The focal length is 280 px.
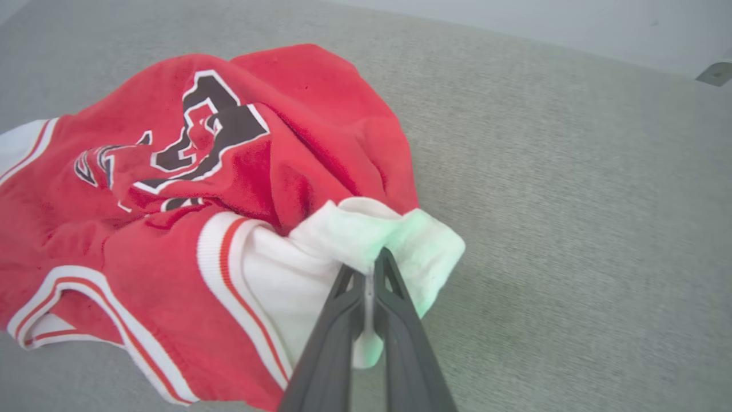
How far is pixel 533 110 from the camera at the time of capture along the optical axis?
0.223 m

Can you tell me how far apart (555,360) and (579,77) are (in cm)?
22.6

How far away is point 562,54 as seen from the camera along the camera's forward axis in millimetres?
248

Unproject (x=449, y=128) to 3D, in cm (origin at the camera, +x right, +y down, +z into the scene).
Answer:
(6.4, -5.9, 21.7)

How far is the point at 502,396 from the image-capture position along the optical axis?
0.511 ft

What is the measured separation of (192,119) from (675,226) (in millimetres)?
318

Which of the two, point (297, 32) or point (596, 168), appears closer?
point (596, 168)

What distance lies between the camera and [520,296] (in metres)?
0.171

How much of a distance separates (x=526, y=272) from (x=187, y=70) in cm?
24.3

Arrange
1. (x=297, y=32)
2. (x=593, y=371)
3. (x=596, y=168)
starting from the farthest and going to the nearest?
(x=297, y=32)
(x=596, y=168)
(x=593, y=371)

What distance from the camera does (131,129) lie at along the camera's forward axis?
18.9 cm

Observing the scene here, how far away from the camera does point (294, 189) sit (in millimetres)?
131

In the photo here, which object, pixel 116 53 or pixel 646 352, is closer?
pixel 646 352

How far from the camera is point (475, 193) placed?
0.196m

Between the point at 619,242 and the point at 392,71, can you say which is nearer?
the point at 619,242

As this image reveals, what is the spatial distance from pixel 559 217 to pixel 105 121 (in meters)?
0.314

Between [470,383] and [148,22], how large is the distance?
45.5 centimetres

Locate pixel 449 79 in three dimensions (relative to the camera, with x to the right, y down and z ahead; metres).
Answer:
(0.070, -0.106, 0.238)

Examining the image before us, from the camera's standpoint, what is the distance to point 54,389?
18.0 centimetres

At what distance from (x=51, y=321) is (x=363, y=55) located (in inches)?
11.67

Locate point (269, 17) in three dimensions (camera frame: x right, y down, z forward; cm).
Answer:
(-10.1, -19.7, 29.3)

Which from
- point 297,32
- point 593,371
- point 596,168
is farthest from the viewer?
point 297,32

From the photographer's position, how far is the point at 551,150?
20.7cm
